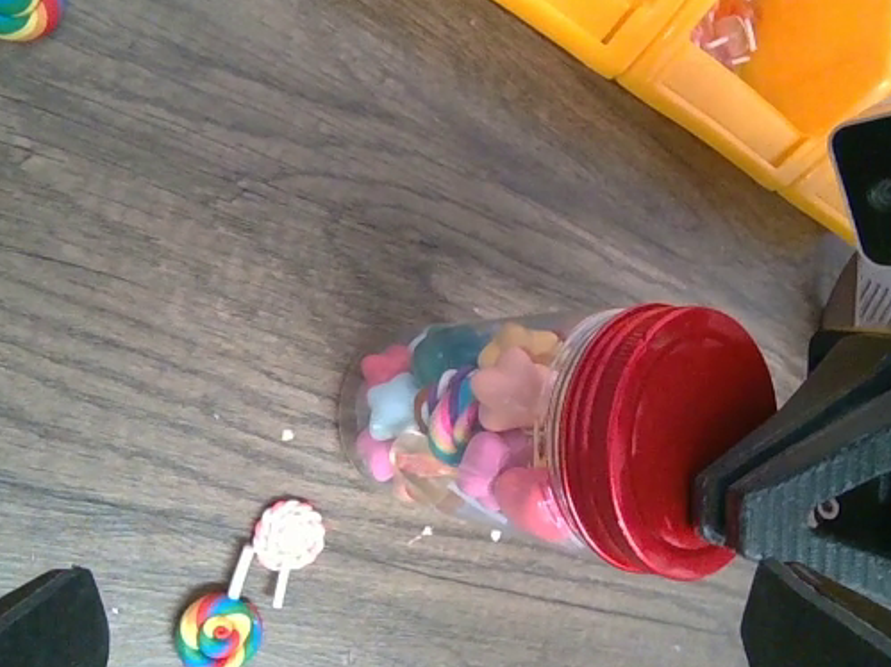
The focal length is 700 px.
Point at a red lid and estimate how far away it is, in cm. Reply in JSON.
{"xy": [670, 386], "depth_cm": 15.3}
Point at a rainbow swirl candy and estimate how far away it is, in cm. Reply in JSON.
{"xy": [222, 630], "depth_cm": 21.6}
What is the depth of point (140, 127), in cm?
21.3
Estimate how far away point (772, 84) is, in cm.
35.7
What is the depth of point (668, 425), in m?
0.152
